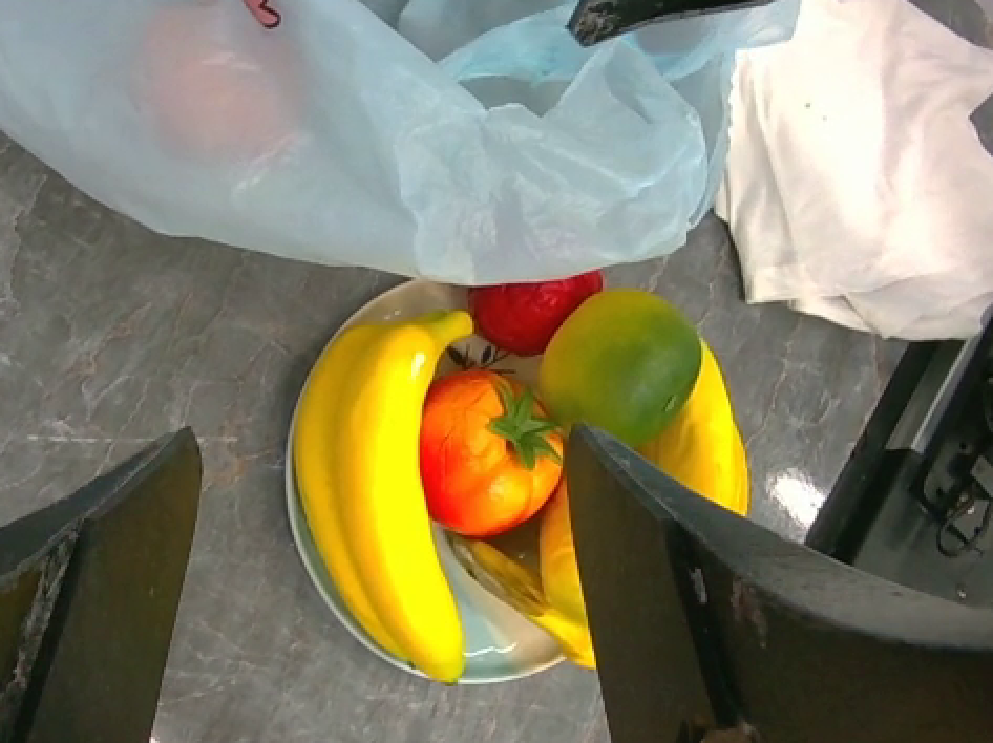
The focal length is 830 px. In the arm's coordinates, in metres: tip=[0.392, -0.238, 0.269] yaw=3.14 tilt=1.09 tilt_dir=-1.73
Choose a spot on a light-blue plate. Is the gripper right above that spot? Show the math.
Light-blue plate: at (506, 647)
Spot straight below the gripper: (230, 480)
Error right in the image ~ 0.140 m
Error up in the image ~ -0.084 m
Image right, in the arm's axes = (cos(yaw), sin(yaw)) = (cos(3.14), sin(3.14)) = (-1.000, 0.002)
Image up, in the arm's axes = (-sin(yaw), cos(yaw)) = (-0.002, -1.000)
Move = error right * image right + error up * image up = 0.140 * (-1.000, 0.002) + (-0.084) * (-0.002, -1.000) = (-0.140, 0.084) m
Goal = tip + move = (0.392, -0.238) + (-0.140, 0.084) = (0.252, -0.154) m
Length of the move = sqrt((-0.140)**2 + 0.084**2) = 0.163 m
Lined up (within 0.02 m)? 0.163 >= 0.02, so no
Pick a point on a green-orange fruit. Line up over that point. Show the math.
Green-orange fruit: at (618, 374)
Spot straight below the gripper: (230, 480)
Error right in the image ~ 0.149 m
Error up in the image ~ 0.042 m
Image right, in the arm's axes = (cos(yaw), sin(yaw)) = (cos(3.14), sin(3.14)) = (-1.000, 0.002)
Image up, in the arm's axes = (-sin(yaw), cos(yaw)) = (-0.002, -1.000)
Move = error right * image right + error up * image up = 0.149 * (-1.000, 0.002) + 0.042 * (-0.002, -1.000) = (-0.149, -0.042) m
Goal = tip + move = (0.392, -0.238) + (-0.149, -0.042) = (0.243, -0.280) m
Length of the move = sqrt((-0.149)**2 + (-0.042)**2) = 0.155 m
Lined up already (within 0.02 m)? 0.155 >= 0.02, so no
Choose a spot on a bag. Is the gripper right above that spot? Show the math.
Bag: at (282, 47)
Spot straight below the gripper: (230, 480)
Error right in the image ~ 0.002 m
Error up in the image ~ 0.160 m
Image right, in the arm's axes = (cos(yaw), sin(yaw)) = (cos(3.14), sin(3.14)) = (-1.000, 0.002)
Image up, in the arm's axes = (-sin(yaw), cos(yaw)) = (-0.002, -1.000)
Move = error right * image right + error up * image up = 0.002 * (-1.000, 0.002) + 0.160 * (-0.002, -1.000) = (-0.002, -0.160) m
Goal = tip + move = (0.392, -0.238) + (-0.002, -0.160) = (0.390, -0.398) m
Length of the move = sqrt((-0.002)**2 + (-0.160)**2) = 0.160 m
Lined up (within 0.02 m)? 0.160 >= 0.02, so no
